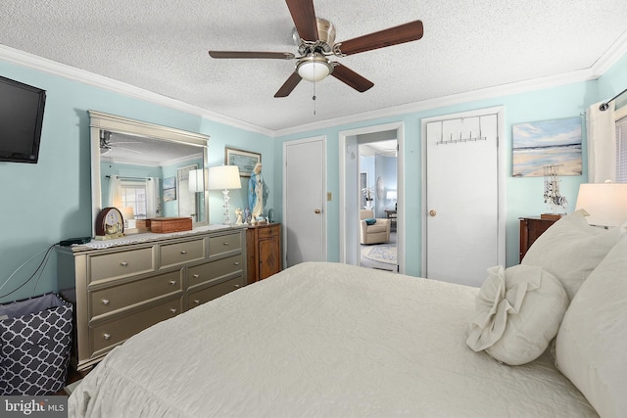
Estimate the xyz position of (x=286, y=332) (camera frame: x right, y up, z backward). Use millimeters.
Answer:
(-109, -500, -1059)

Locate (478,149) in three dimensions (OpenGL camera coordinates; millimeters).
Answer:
(1820, 659, -2879)

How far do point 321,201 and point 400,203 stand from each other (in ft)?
3.79

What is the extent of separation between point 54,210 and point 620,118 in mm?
4566

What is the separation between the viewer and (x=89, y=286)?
193 centimetres

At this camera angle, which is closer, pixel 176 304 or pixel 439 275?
pixel 176 304

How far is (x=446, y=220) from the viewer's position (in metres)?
3.04

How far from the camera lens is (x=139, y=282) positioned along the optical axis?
2.21m

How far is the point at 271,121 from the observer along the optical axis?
3.81 m

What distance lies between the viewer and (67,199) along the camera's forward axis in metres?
2.24

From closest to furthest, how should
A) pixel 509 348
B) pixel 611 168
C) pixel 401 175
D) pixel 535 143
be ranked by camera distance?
pixel 509 348 → pixel 611 168 → pixel 535 143 → pixel 401 175

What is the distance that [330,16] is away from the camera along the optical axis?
5.39 ft

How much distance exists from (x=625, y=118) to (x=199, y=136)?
3900 mm

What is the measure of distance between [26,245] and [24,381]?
0.97 metres

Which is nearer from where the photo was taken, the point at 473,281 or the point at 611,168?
the point at 611,168

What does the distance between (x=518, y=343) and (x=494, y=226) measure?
7.92ft

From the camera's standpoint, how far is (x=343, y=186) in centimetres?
375

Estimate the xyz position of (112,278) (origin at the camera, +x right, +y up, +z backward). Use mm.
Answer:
(-1580, -546, -2049)

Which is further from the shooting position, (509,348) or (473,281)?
(473,281)

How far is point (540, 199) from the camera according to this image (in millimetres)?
2631

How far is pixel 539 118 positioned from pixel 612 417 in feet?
9.84

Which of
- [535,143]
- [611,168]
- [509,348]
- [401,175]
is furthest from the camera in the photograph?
[401,175]

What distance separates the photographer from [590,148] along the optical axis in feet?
7.52
